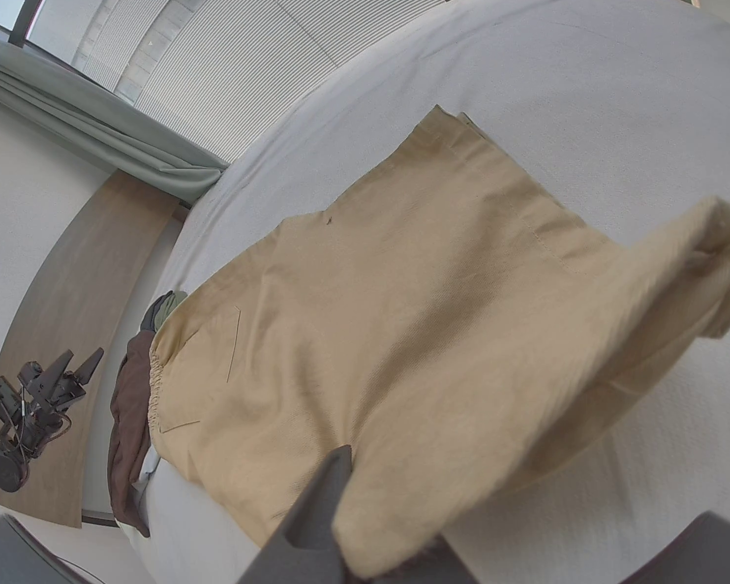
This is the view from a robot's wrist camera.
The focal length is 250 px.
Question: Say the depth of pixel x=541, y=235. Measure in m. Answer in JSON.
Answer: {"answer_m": 0.106}

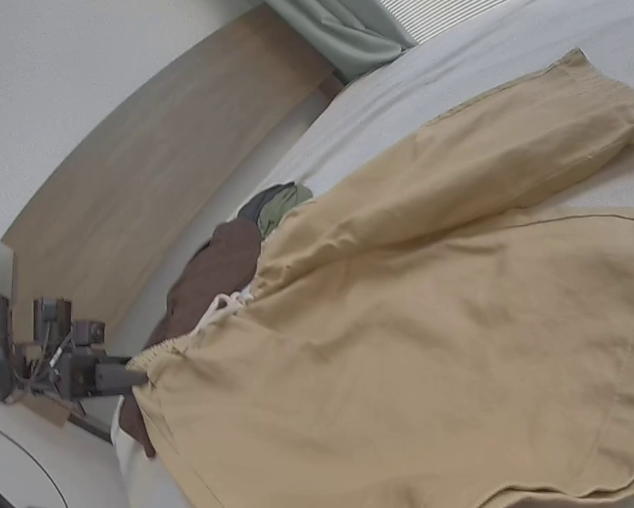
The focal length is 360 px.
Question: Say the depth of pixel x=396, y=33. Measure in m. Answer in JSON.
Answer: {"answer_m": 1.231}

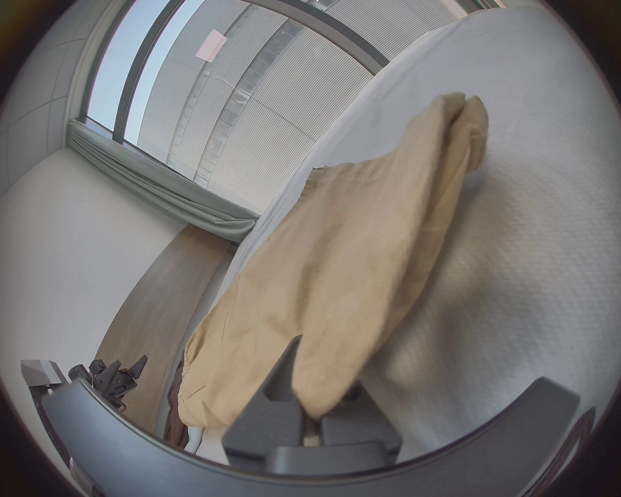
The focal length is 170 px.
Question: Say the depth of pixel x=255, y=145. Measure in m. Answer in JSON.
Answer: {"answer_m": 0.976}

